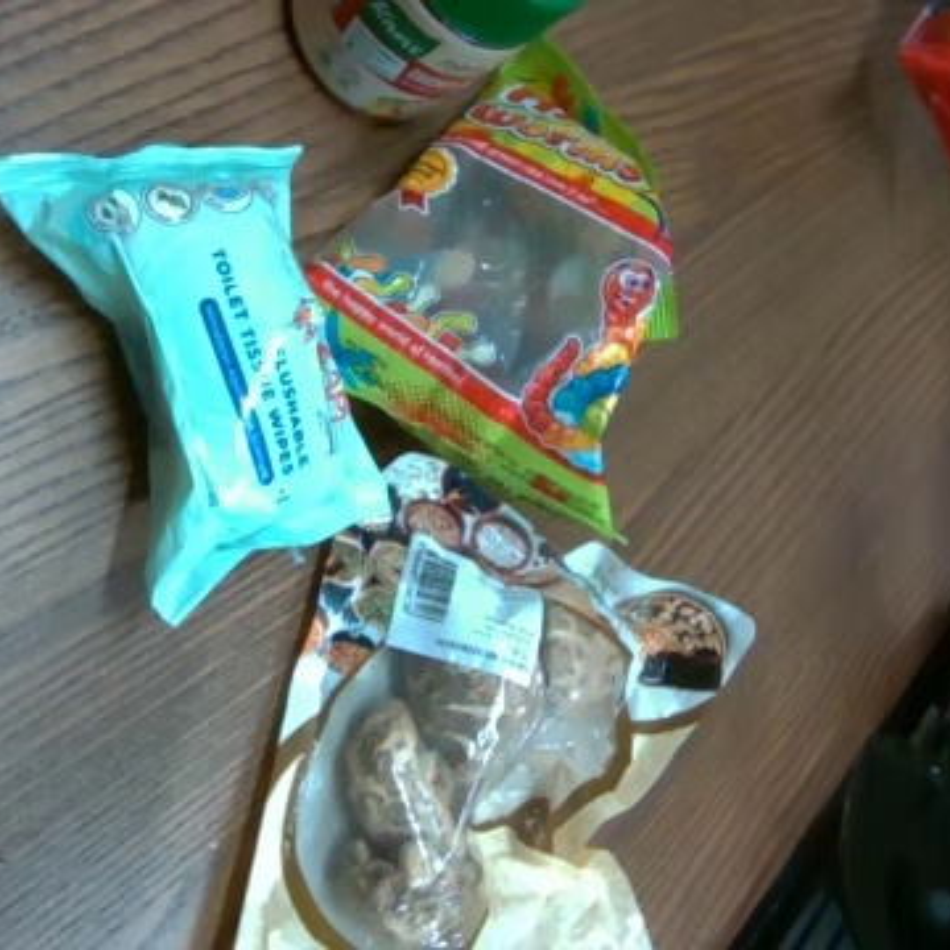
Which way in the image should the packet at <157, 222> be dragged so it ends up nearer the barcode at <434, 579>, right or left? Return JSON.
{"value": "right"}
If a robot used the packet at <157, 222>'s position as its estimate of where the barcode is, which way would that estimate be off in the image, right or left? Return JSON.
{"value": "left"}
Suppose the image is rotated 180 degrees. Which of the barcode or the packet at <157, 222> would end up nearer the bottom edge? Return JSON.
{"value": "the packet"}
